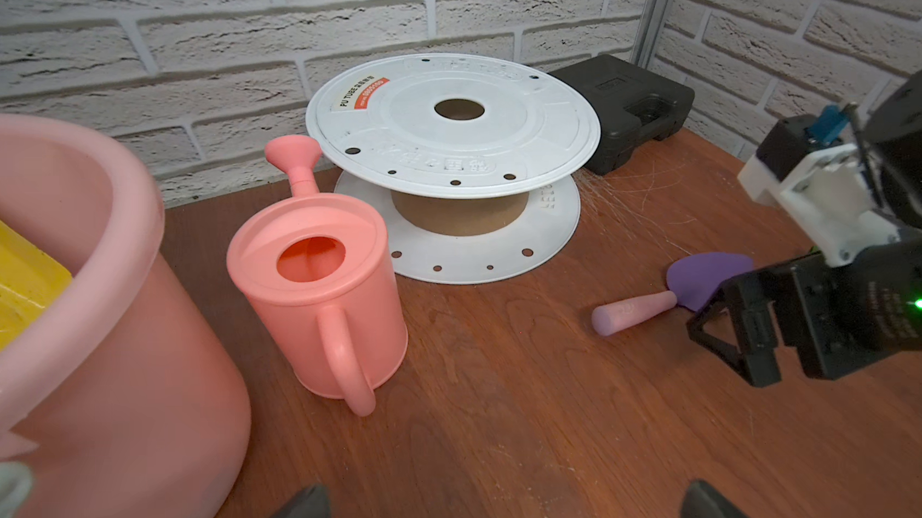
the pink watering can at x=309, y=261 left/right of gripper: left
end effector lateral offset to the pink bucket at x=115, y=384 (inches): left by 6
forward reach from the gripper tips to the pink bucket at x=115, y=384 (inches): 2
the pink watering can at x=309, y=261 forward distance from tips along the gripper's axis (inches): 6
